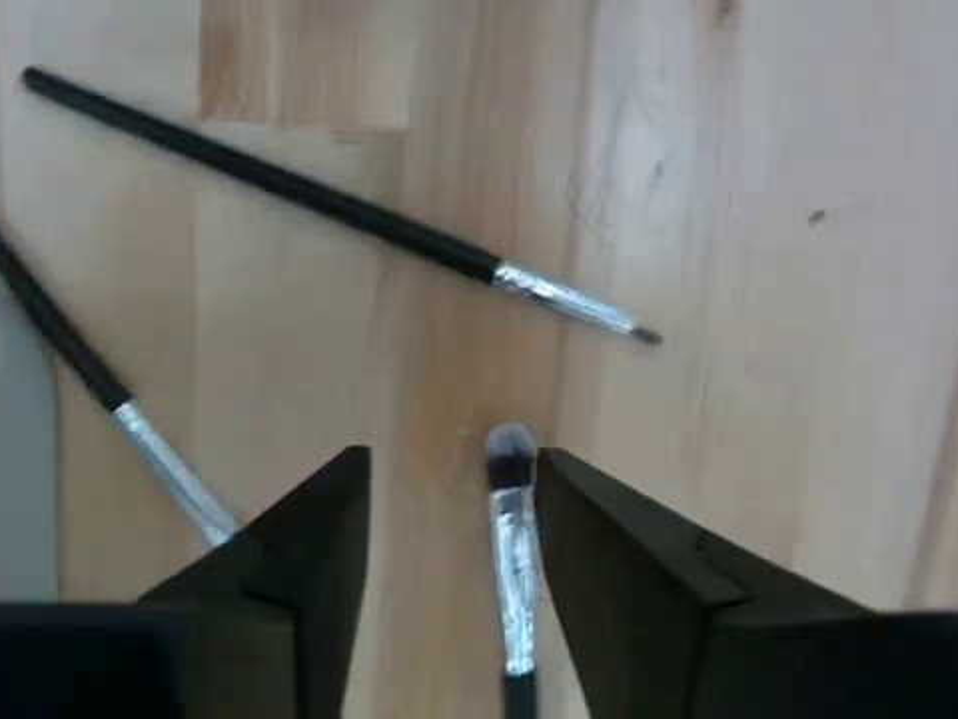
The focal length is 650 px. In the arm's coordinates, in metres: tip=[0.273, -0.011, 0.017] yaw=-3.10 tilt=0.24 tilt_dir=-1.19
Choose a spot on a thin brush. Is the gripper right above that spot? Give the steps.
Thin brush: at (509, 540)
Going straight down, the gripper lands at: (455, 432)
Gap right in the image ~ 0.012 m
Gap up in the image ~ -0.024 m
Image right, in the arm's axes = (cos(yaw), sin(yaw)) = (cos(-3.10), sin(-3.10)) = (-0.999, -0.042)
Image up, in the arm's axes = (-sin(yaw), cos(yaw)) = (0.042, -0.999)
Move = gap right * image right + gap up * image up = 0.012 * (-0.999, -0.042) + (-0.024) * (0.042, -0.999) = (-0.013, 0.023) m
Goal = tip + move = (0.273, -0.011) + (-0.013, 0.023) = (0.260, 0.012) m
Length of the move = sqrt((-0.013)**2 + 0.023**2) = 0.026 m
Lined up (within 0.02 m)? 0.026 >= 0.02, so no
